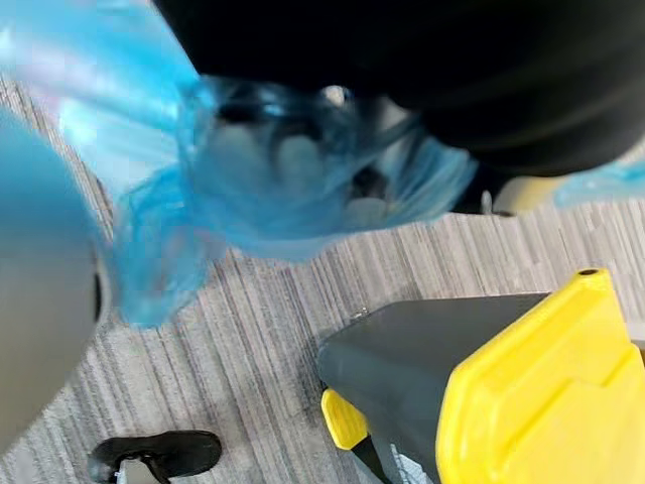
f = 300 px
Say the depth of the spot at (394, 262). Answer in cm. 77.2 centimetres
The spot at (276, 430) is how far from the camera? Answer in cm. 59.6 centimetres
distance camera the spot at (592, 349)
Answer in cm. 34.7 centimetres
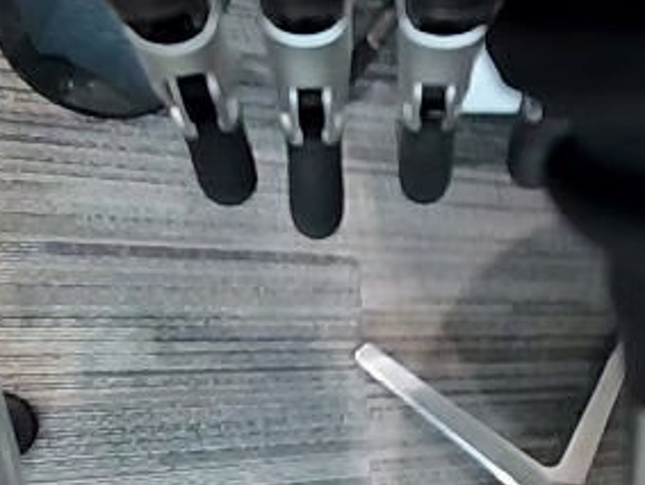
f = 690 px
Say the depth of the spot at (340, 12). Answer in cm. 12.8 centimetres
The spot at (1, 10) is how far from the camera? Answer in cm. 55.0 centimetres
distance camera the spot at (7, 344)
Answer in cm. 56.4 centimetres
